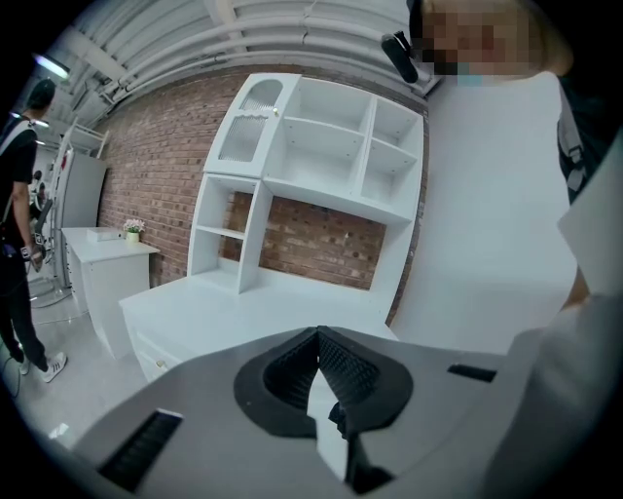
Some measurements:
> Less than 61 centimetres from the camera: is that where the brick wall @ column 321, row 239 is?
No.
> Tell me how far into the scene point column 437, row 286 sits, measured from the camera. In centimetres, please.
69.4 centimetres, roughly.
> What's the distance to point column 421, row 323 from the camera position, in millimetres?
Approximately 735 millimetres.
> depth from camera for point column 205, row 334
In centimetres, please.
The camera is 31.9 centimetres from point column 205, row 334.
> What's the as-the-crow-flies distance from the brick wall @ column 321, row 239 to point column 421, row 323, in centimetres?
Around 81.8 centimetres.
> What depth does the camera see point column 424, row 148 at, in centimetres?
It's about 86.0 centimetres away.
